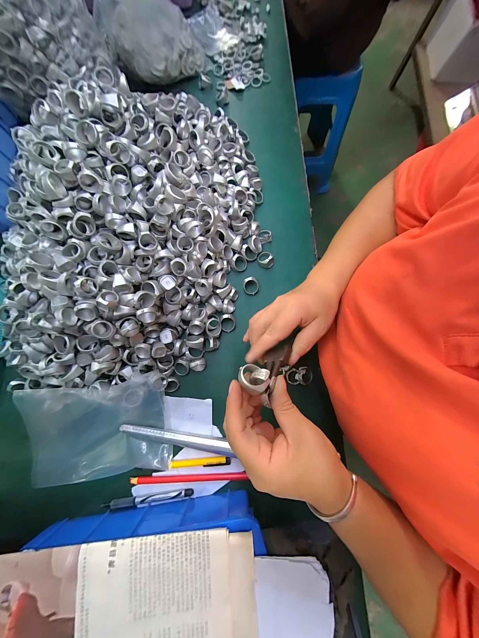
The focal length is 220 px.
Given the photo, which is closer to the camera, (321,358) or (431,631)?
(431,631)

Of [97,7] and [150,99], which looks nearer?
[150,99]

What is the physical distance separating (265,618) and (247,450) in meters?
0.18

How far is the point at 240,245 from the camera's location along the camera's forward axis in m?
0.38

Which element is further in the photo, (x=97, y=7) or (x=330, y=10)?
(x=330, y=10)

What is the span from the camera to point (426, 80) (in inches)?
40.23

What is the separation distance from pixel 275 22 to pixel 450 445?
0.75 m

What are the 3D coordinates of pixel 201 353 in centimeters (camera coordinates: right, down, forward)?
(-5.9, 5.4, 33.9)

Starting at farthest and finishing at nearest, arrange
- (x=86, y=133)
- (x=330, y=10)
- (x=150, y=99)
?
(x=330, y=10) → (x=150, y=99) → (x=86, y=133)

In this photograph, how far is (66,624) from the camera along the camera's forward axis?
192 millimetres

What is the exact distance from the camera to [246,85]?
433 millimetres

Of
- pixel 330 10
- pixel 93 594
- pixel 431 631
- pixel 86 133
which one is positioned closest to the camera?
pixel 431 631

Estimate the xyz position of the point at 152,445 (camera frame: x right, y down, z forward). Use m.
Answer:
(-0.124, 0.180, 0.311)

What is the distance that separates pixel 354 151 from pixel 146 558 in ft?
5.41

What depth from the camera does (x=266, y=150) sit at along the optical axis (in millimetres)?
422

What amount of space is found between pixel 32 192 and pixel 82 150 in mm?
82

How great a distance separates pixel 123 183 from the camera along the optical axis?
0.986 feet

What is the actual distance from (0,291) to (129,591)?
419 mm

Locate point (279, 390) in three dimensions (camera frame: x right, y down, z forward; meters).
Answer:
(0.036, 0.065, 0.198)

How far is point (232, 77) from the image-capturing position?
43.5 centimetres

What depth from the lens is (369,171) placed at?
1199mm

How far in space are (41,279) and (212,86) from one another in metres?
0.49

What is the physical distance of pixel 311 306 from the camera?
0.24m
